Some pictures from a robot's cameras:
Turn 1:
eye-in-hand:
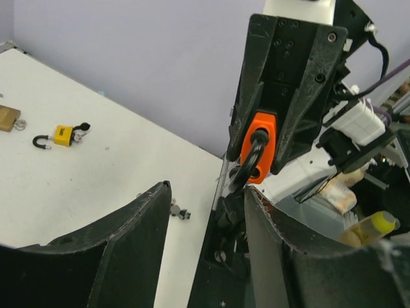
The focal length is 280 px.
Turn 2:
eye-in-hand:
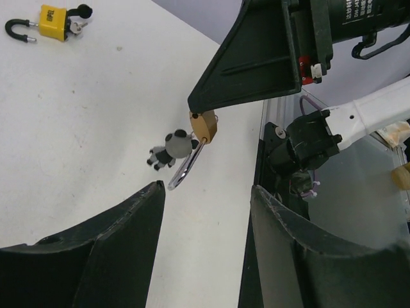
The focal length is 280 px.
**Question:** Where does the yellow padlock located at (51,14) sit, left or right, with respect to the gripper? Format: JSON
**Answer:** {"value": "left"}

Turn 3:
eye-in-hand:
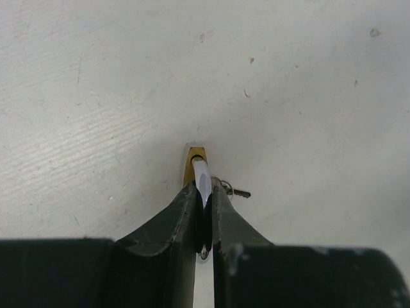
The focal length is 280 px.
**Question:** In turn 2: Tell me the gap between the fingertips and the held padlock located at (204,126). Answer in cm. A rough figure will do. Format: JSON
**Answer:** {"value_cm": 9}

